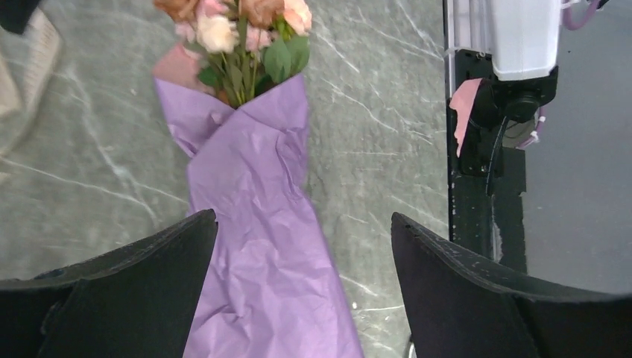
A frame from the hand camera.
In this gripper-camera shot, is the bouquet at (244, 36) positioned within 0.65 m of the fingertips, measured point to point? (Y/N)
Y
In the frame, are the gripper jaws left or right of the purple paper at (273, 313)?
right
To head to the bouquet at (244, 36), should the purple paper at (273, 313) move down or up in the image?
up
